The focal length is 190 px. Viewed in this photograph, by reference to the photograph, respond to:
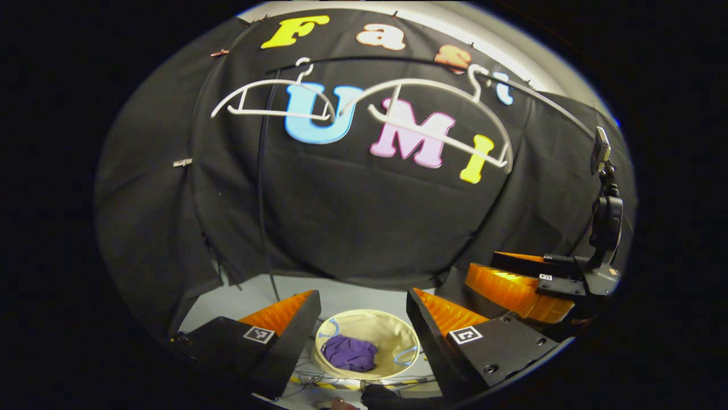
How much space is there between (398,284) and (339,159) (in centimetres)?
100.1

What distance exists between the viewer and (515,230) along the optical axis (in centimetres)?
81.7

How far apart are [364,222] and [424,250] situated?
17.41 inches

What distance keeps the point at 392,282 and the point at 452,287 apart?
450 millimetres

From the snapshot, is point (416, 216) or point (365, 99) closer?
point (365, 99)

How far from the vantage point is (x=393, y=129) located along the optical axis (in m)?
0.710

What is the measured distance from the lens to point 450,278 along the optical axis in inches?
44.83

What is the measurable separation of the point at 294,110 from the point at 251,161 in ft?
1.091

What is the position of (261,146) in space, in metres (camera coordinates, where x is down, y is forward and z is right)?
(-0.207, 0.449, -0.302)

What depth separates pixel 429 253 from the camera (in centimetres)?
108.5

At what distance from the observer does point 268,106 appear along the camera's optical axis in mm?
390

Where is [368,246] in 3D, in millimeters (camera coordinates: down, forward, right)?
(242, 1007, 24)

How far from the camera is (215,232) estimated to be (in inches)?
31.07

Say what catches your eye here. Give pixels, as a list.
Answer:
- purple garment [350,353]
- white hangers [432,108]
- laundry hamper [392,324]

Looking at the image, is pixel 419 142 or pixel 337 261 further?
pixel 337 261

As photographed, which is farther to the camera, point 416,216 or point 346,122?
point 416,216

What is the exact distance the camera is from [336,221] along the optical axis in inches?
36.07

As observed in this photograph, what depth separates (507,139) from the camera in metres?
0.653
